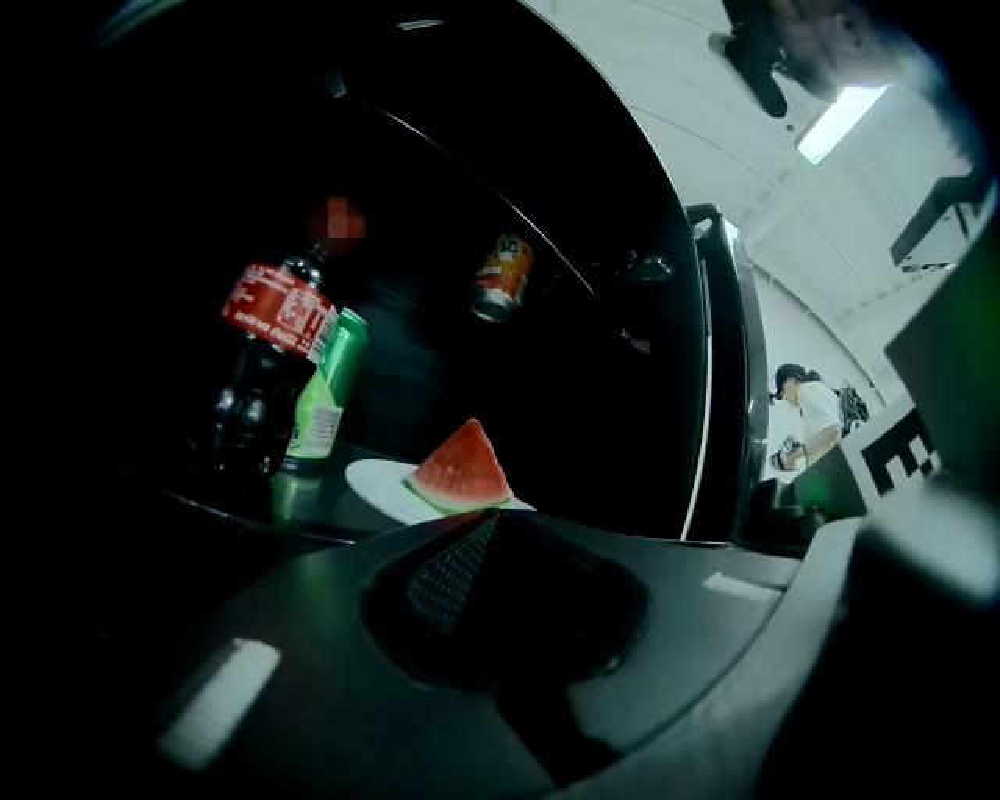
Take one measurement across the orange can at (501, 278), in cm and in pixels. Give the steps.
Real size: about 5.6 cm
Edges: (477, 271), (525, 286)
Size in the image = sqrt((525 - 477)^2 + (286 - 271)^2) = 50 px
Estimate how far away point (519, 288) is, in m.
0.254
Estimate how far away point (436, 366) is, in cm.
35.0
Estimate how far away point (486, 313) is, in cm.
26.8
